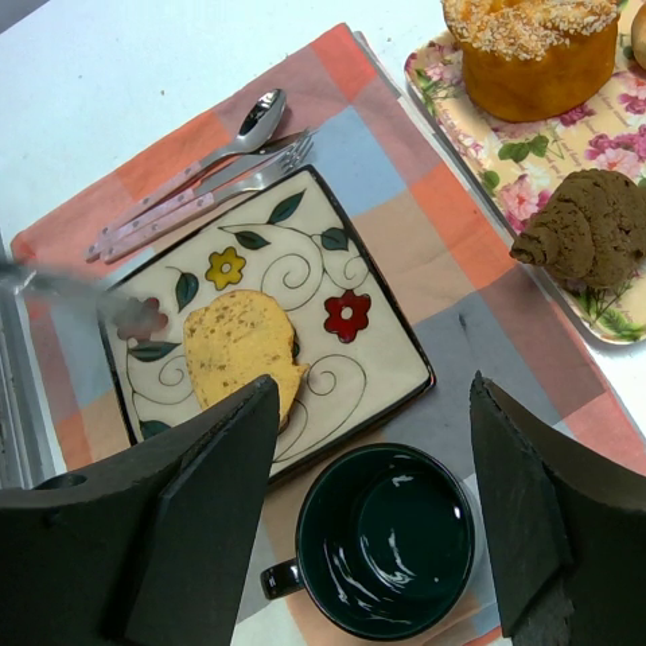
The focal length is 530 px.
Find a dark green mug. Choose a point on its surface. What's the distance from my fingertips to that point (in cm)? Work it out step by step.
Where the fingertips would meet: at (373, 389), depth ≈ 14.9 cm
Dark green mug: at (388, 551), depth ≈ 30.8 cm
Ahead = object depth - fingertip depth = 30.8 - 14.9 = 15.9 cm
Right of the fingertips ≈ 0.2 cm
Down from the fingertips ≈ 11.3 cm
Straight-line distance = √(ahead² + right² + down²) = √(15.9² + 0.2² + 11.3²) = 19.5 cm
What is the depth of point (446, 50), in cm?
43.5
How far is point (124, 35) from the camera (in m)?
0.56
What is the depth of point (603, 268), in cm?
30.5
